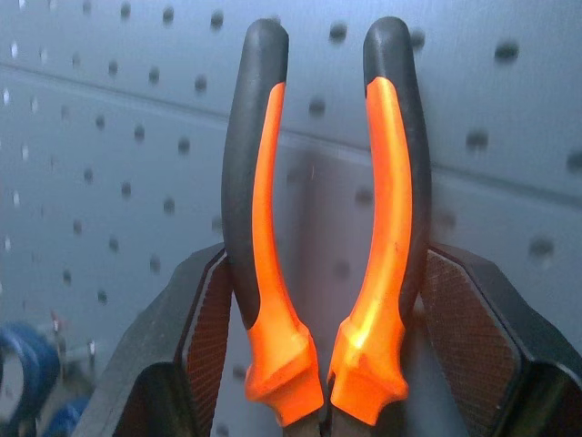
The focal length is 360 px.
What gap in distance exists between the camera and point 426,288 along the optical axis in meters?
0.092

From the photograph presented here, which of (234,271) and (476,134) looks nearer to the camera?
(234,271)

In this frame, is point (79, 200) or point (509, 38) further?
point (79, 200)

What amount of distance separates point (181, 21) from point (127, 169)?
64 mm

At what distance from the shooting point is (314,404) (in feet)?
0.283

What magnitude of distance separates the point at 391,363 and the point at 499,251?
52 millimetres

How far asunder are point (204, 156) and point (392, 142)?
0.079 meters

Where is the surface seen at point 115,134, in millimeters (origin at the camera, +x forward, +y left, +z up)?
(156, 74, 36)

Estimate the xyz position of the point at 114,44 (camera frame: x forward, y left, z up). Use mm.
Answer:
(157, 75, 76)

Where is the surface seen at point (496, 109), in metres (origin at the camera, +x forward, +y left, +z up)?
(0.105, -0.063, 0.032)

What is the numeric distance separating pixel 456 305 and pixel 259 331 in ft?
0.146

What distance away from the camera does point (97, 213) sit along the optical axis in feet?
0.520

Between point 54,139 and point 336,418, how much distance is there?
173 mm

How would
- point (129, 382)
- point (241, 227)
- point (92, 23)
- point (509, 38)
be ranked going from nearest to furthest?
1. point (129, 382)
2. point (241, 227)
3. point (509, 38)
4. point (92, 23)

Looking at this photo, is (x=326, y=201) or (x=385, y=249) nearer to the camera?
(x=385, y=249)

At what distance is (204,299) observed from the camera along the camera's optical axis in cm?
7.1

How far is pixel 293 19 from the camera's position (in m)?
0.126

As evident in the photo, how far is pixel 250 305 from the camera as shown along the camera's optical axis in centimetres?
8.4

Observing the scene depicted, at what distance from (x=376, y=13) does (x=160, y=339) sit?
0.115 m

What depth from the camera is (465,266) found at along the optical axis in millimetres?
78

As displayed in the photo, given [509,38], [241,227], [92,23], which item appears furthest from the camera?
[92,23]

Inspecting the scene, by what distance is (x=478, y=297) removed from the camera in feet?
0.228

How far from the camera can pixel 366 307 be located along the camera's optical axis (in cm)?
8.6
